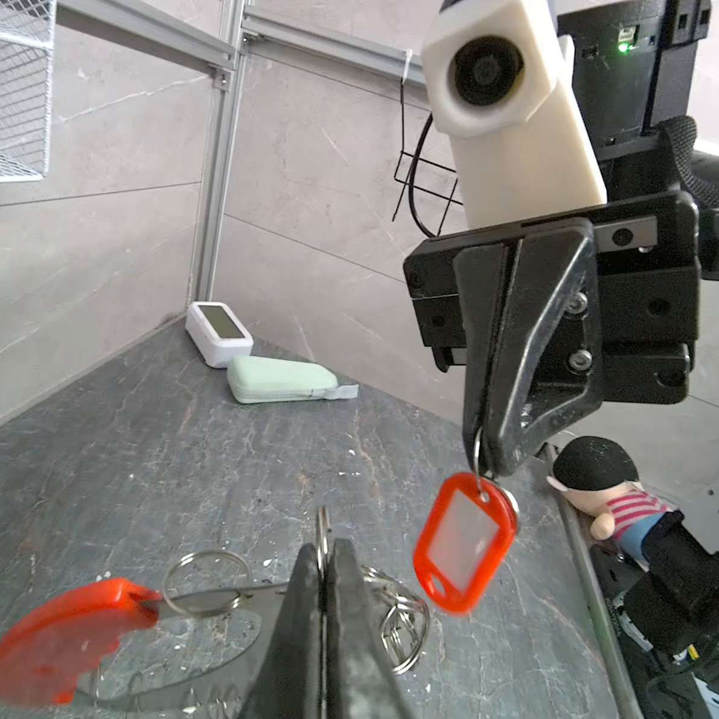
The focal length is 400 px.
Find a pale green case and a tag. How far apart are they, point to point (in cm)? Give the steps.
Pale green case: pixel (262, 378), depth ≈ 60.7 cm
Tag: pixel (469, 530), depth ≈ 11.3 cm
Offset across the image ≈ 13.7 cm
Depth offset = 60.7 − 11.3 = 49.4 cm
Straight-line distance = √(offset across the image² + depth offset²) = √(13.7² + 49.4²) = 51.3 cm
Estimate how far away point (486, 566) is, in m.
0.110
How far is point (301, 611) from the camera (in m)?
0.072
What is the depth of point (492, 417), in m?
0.109
